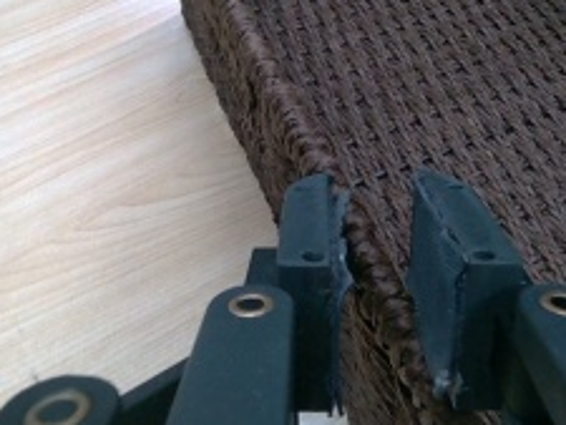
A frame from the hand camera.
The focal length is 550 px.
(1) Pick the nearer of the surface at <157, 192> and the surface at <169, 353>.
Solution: the surface at <169, 353>
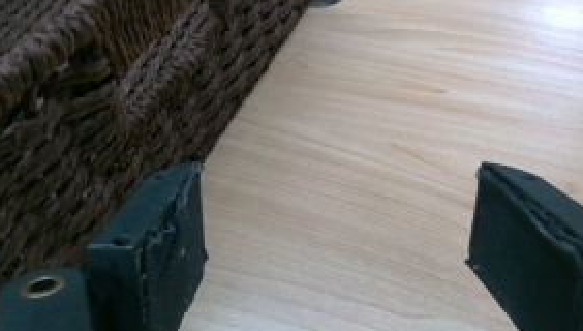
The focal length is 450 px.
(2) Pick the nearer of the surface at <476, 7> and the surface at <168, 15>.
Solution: the surface at <168, 15>
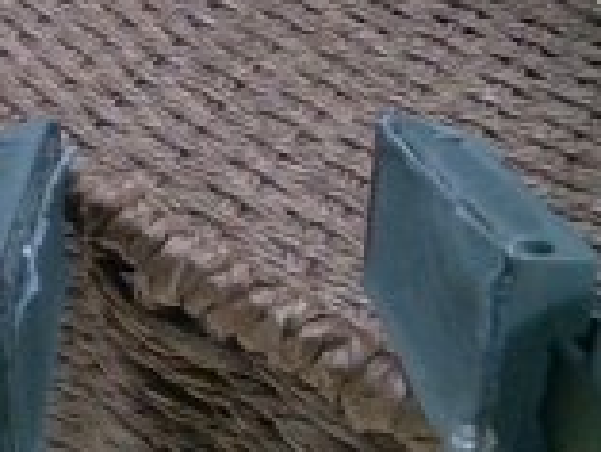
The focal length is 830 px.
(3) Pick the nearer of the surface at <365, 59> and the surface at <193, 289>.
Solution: the surface at <193, 289>
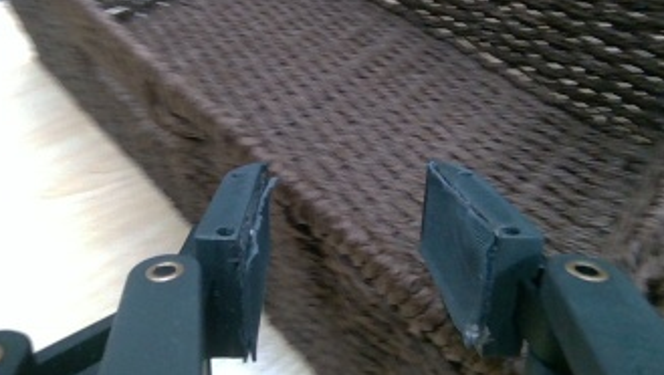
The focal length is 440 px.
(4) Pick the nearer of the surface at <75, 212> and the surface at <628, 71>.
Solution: the surface at <75, 212>
